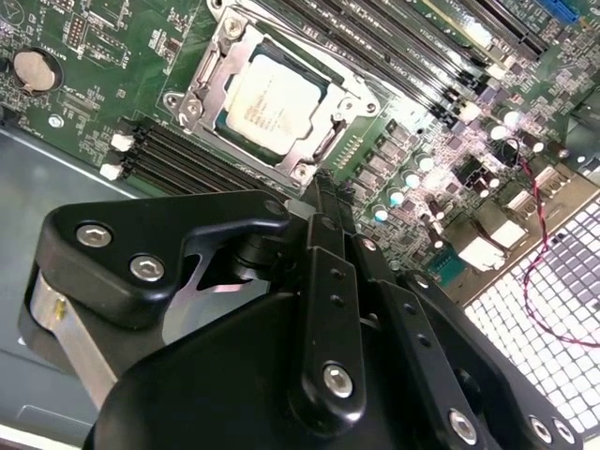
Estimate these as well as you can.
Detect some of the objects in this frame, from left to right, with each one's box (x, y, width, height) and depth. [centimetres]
1. green motherboard: [0, 0, 600, 283]; 21.6 cm
2. red wire: [519, 158, 81, 190]; 19.2 cm

